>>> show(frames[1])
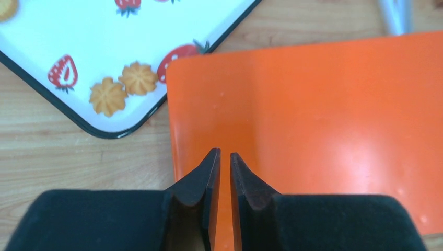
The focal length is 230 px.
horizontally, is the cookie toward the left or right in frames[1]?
left
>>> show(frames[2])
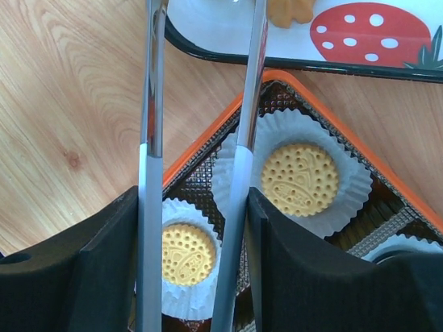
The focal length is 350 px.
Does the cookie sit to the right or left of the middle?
right
